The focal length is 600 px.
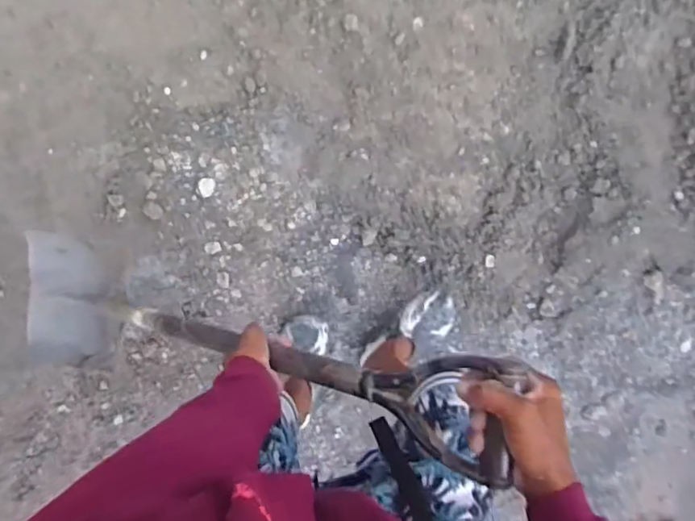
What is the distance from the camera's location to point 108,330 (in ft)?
3.49

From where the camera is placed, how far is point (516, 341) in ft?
4.90

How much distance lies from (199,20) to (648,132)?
110.5cm

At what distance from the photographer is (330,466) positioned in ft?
4.79

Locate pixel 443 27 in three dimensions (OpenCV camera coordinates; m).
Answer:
(0.223, -0.545, 1.391)

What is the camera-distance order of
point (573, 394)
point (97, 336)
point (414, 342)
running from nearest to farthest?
point (97, 336) < point (414, 342) < point (573, 394)

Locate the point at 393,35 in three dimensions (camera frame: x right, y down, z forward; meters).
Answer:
(0.106, -0.523, 1.384)

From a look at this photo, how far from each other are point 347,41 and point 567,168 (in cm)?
61.4

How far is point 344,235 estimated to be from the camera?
55.95 inches

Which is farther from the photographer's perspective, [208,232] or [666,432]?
[666,432]

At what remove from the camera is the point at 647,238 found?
1.43m

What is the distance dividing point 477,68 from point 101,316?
3.260 ft

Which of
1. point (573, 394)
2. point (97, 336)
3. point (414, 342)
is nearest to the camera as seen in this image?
point (97, 336)

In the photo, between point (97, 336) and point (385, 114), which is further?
point (385, 114)

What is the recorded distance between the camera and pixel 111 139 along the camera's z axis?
1.37m

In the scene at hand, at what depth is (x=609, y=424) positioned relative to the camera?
1565 millimetres

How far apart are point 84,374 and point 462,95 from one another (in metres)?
1.12

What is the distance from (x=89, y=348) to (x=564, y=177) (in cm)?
113.8

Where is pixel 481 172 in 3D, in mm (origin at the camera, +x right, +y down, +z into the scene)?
(326, -214, 1448)

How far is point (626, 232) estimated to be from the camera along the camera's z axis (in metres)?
1.44

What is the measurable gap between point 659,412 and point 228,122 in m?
1.32

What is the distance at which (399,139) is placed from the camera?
4.664ft

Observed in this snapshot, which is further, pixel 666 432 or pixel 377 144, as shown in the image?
pixel 666 432
